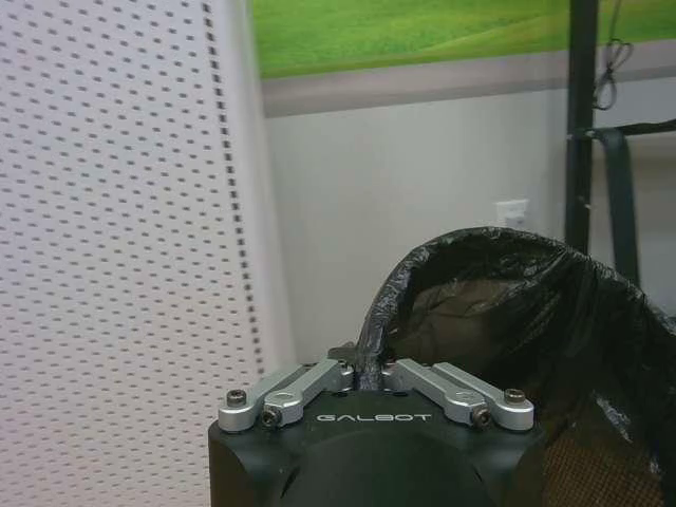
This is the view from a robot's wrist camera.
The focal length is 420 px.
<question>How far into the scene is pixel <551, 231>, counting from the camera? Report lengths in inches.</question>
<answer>42in</answer>
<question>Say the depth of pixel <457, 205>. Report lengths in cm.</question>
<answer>104cm</answer>
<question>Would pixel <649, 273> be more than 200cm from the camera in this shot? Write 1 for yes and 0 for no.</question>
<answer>0</answer>
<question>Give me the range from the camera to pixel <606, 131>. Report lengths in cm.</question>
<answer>81cm</answer>
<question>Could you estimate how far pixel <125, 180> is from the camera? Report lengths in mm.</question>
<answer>455mm</answer>
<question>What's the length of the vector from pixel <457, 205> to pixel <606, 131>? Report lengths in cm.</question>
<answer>34cm</answer>
